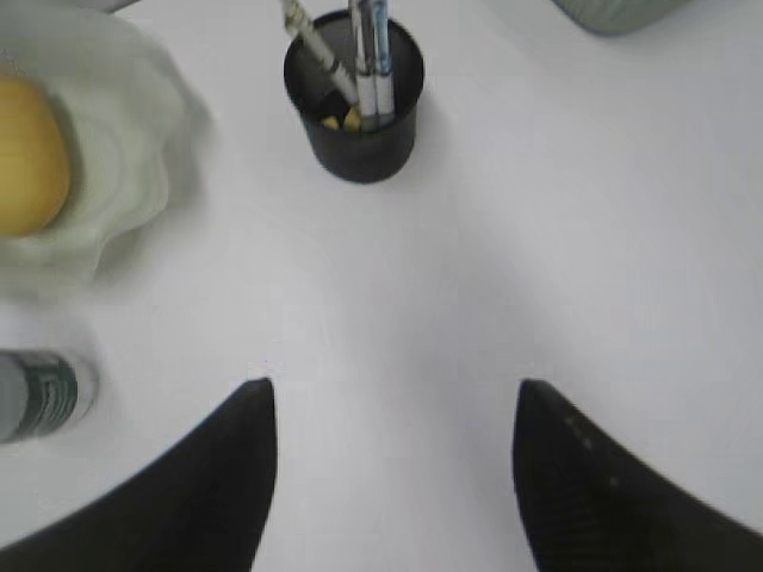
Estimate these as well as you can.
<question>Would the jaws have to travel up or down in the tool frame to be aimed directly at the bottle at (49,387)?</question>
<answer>Down</answer>
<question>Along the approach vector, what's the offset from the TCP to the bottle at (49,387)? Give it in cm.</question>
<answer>20.2 centimetres</answer>
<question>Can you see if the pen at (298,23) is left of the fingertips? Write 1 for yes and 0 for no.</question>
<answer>1</answer>
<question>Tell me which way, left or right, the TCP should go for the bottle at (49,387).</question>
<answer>Left</answer>
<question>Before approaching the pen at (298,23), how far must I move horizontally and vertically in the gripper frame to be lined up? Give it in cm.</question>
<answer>Left: 5.0 centimetres / up: 8.1 centimetres</answer>
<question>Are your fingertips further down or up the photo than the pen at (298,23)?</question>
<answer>Down</answer>
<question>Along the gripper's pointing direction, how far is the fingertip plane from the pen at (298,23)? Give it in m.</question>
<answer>0.250 metres</answer>
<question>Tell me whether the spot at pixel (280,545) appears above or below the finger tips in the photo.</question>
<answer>Below</answer>
